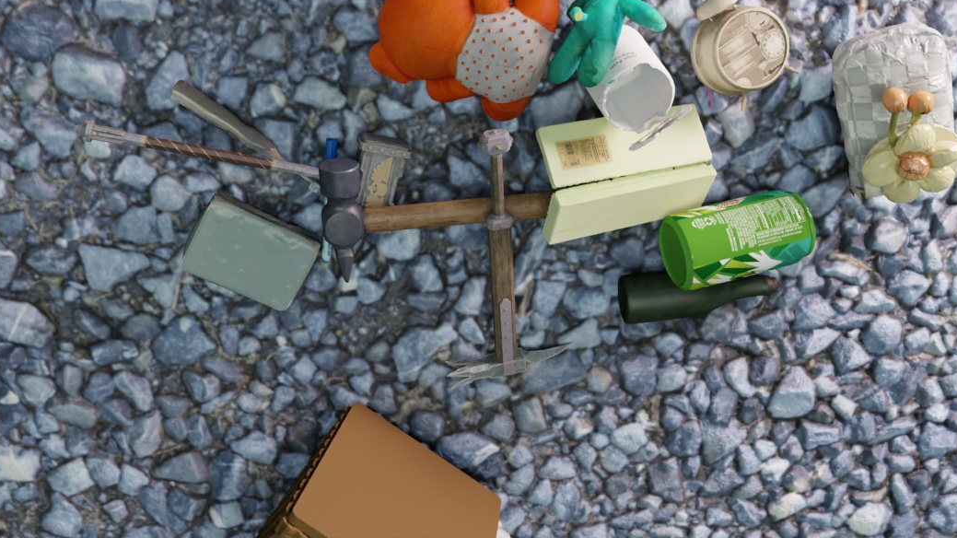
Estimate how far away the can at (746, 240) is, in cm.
90.1
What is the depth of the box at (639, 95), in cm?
82.7
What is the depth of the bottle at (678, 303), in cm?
94.3
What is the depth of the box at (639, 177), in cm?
87.6
